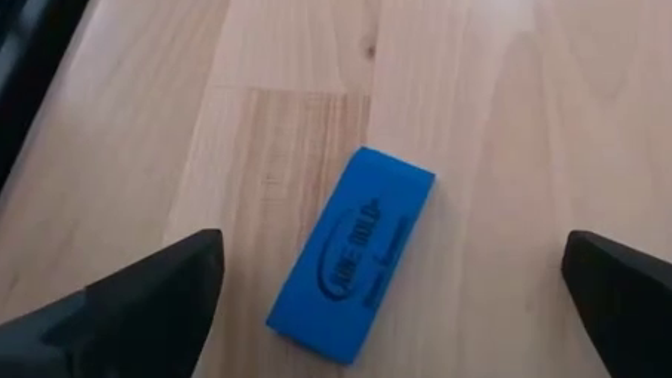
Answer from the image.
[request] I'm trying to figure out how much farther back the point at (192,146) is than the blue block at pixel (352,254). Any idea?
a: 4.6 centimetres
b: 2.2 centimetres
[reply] b
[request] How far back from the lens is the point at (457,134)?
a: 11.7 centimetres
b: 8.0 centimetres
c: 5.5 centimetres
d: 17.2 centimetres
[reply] a
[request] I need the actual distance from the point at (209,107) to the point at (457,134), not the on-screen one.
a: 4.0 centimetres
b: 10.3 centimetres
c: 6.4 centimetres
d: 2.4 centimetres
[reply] c
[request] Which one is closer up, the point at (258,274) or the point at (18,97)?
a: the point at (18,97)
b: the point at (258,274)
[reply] b
